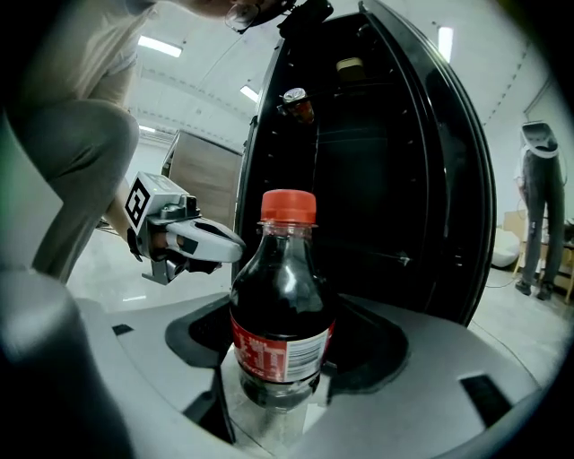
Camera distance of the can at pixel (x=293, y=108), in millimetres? 309 millimetres
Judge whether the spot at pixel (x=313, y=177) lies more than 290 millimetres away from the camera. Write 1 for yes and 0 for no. 1
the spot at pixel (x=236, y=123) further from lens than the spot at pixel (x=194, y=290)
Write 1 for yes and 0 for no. 1
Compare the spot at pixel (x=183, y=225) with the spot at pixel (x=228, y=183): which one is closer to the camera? the spot at pixel (x=183, y=225)
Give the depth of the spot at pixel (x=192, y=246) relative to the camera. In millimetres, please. 136 millimetres
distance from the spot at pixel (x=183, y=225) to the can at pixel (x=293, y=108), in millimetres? 398 millimetres
